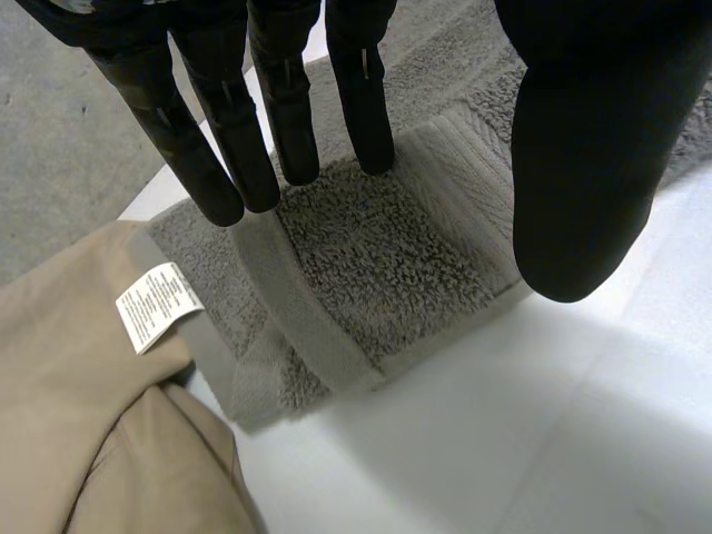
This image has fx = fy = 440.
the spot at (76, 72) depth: 0.46 meters.
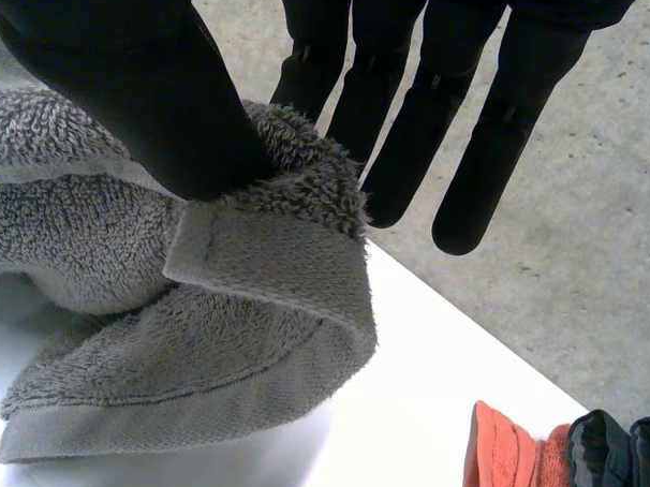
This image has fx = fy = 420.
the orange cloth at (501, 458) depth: 0.33 meters.
